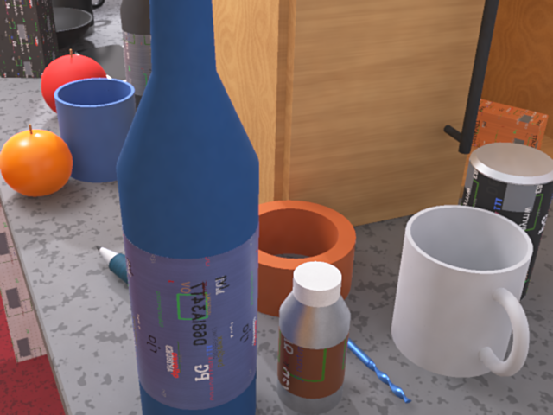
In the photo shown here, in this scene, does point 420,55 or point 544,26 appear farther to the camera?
point 544,26

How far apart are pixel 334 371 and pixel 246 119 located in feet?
0.96

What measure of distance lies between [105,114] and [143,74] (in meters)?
0.14

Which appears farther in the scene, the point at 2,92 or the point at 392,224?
the point at 2,92

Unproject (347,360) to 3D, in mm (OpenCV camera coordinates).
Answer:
(53, 113, 506)

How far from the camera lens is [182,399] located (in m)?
0.41

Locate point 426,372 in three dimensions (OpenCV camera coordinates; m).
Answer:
(0.109, 0.120, 0.497)

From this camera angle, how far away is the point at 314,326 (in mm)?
424

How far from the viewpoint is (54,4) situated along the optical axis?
117.5 cm

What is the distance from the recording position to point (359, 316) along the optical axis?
0.55 metres

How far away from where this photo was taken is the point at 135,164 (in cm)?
34.1

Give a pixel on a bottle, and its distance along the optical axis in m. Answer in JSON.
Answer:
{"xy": [313, 341], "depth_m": 0.427}

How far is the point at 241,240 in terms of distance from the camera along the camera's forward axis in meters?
0.36

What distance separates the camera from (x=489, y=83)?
2.962 feet

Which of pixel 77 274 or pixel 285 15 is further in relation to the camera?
pixel 77 274

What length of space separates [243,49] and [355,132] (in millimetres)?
131

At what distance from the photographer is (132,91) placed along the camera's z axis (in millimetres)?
720

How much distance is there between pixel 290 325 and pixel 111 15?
1.00 m
